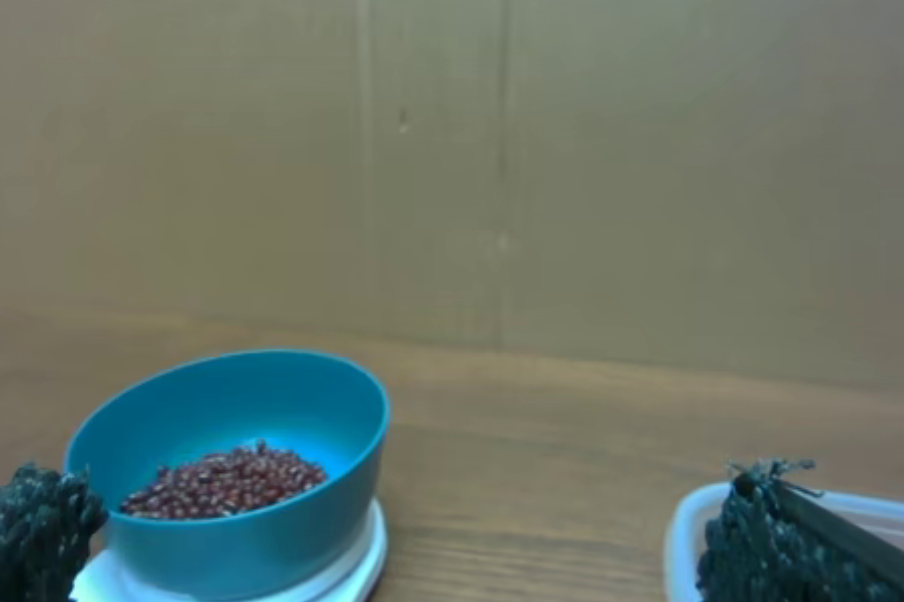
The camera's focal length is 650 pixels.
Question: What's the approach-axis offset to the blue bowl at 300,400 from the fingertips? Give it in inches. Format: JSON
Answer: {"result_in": 10.7}

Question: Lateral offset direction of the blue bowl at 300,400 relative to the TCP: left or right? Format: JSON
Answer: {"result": "left"}

